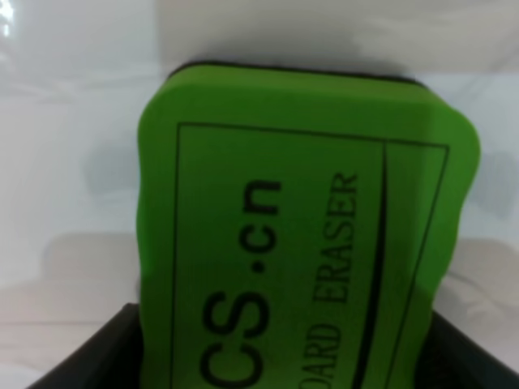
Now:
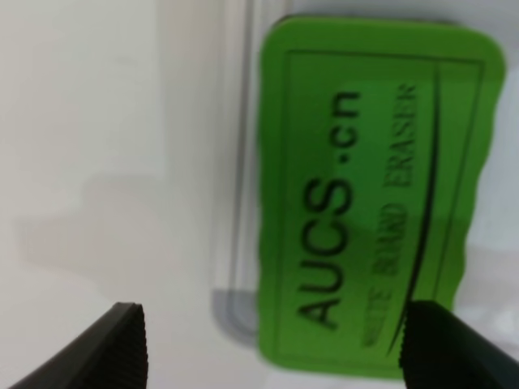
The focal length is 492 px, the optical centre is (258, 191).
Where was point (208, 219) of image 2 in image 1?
out of view
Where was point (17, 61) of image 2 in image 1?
out of view
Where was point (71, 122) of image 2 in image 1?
out of view
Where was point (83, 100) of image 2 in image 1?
out of view
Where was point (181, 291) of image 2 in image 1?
out of view
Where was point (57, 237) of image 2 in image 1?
out of view
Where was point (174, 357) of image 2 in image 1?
out of view
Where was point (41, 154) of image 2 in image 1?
out of view
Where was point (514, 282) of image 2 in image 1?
out of view
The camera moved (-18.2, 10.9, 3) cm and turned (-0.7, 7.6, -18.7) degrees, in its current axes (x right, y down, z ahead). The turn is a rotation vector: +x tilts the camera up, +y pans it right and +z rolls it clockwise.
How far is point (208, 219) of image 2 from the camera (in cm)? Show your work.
Same point in image 1: out of view, so can't triangulate
Estimated depth ≈ 18.3 cm
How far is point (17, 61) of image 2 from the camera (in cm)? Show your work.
Same point in image 1: out of view, so can't triangulate
Estimated depth ≈ 16.4 cm
